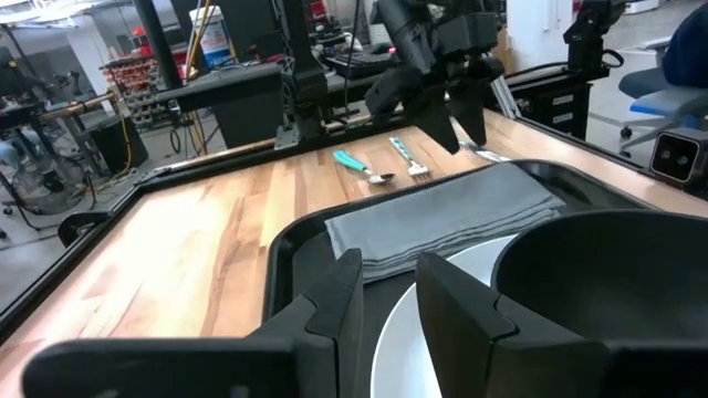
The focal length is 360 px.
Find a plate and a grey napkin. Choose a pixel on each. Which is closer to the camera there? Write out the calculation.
Plate: pixel (402, 369), depth ~ 22.9 cm
Grey napkin: pixel (492, 202), depth ~ 39.3 cm
Compare the depths: 22.9 < 39.3
Answer: plate
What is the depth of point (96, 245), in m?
0.538
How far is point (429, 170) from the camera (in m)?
0.516
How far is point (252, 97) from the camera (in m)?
0.971
